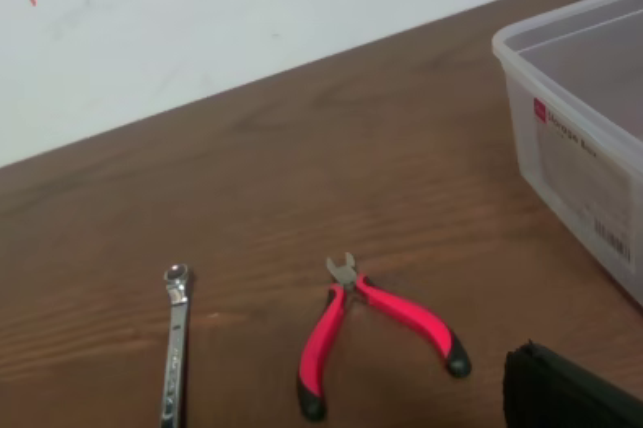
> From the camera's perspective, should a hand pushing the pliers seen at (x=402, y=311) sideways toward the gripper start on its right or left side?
right
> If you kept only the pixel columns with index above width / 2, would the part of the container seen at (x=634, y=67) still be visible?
yes
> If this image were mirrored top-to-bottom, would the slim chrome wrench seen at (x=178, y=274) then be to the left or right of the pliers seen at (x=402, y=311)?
left
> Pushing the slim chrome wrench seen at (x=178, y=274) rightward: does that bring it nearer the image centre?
yes
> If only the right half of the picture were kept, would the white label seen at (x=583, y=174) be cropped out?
no
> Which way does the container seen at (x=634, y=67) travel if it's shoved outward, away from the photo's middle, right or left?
right
